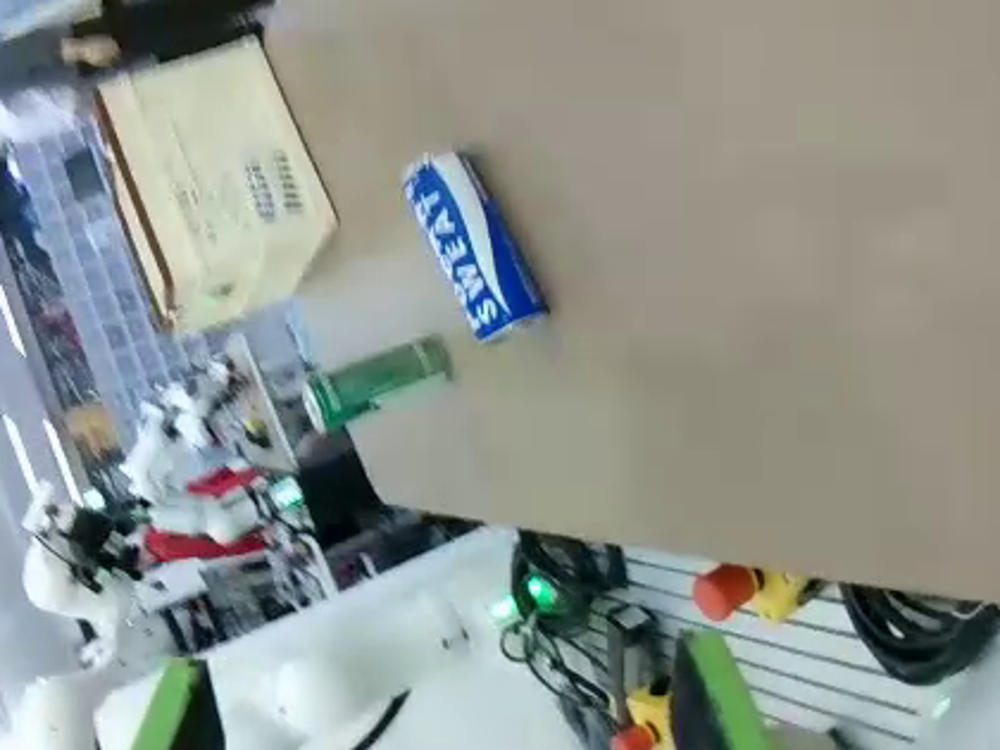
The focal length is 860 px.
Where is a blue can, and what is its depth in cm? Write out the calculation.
Pixel: (465, 229)
Opposite edges: (428, 155), (515, 327)
Apparent span = sqrt((515 - 428)^2 + (327 - 155)^2) = 193 px
True span ≈ 12.9 cm
Depth = focal length * true span / apparent span = 860 * 12.9 / 193 = 57.5 cm
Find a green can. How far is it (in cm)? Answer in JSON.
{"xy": [344, 394], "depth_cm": 72.6}
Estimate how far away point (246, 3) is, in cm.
270.0
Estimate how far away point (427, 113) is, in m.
0.606
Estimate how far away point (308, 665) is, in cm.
101.9
